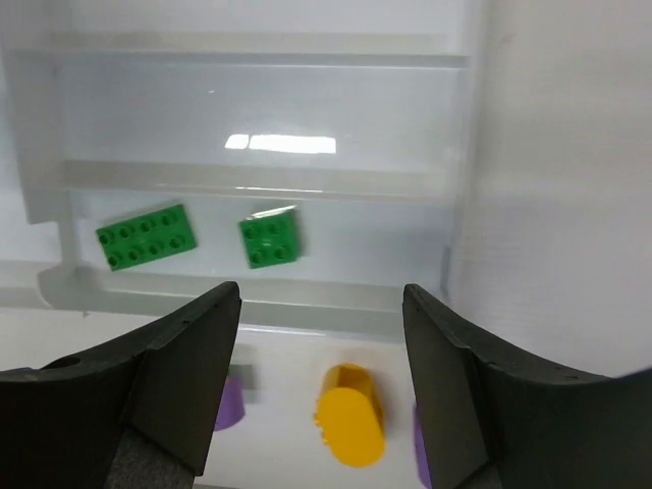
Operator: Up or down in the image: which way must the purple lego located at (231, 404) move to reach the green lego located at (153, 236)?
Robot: up
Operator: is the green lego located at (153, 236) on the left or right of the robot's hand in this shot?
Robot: left
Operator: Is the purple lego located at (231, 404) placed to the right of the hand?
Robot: no
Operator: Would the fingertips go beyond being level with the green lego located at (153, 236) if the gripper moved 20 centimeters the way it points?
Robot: yes
